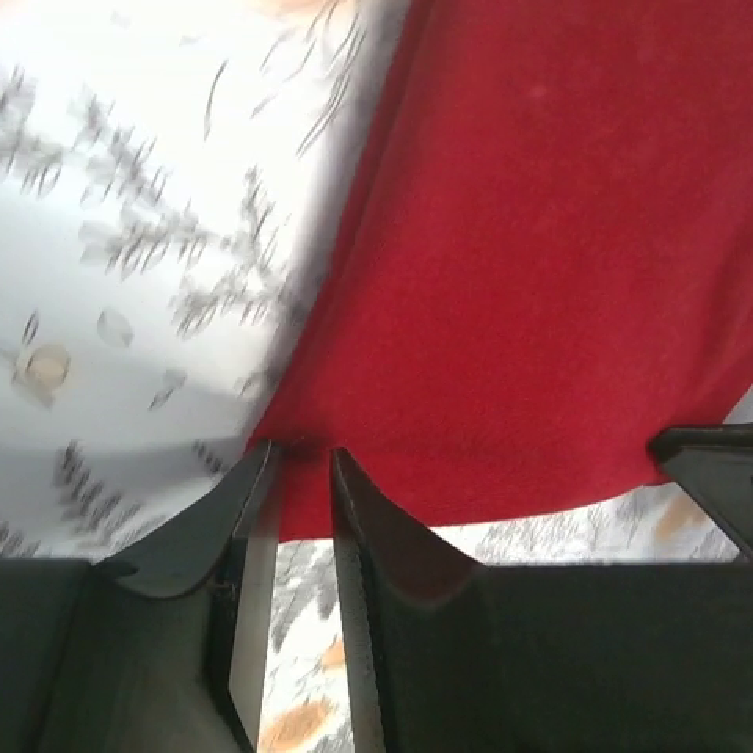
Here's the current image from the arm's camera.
<question>does the gripper's pointing line pass within 4 cm of the red cloth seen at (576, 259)
Yes or no?</question>
<answer>No.</answer>
<question>Find the distance between the red cloth and the camera. Use cm.</question>
<answer>About 17.2 cm.</answer>
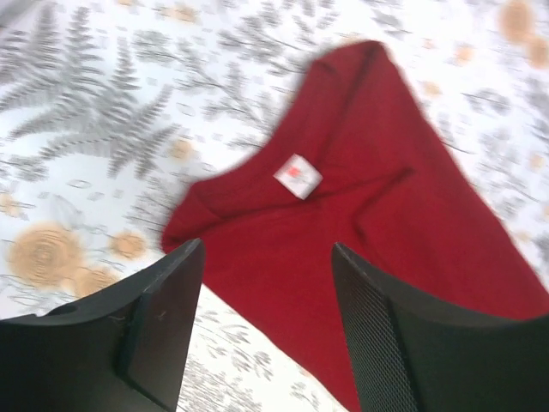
<question>Find the distance between the red cloth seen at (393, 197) and the camera. Use cm.</question>
<answer>About 29.6 cm.</answer>
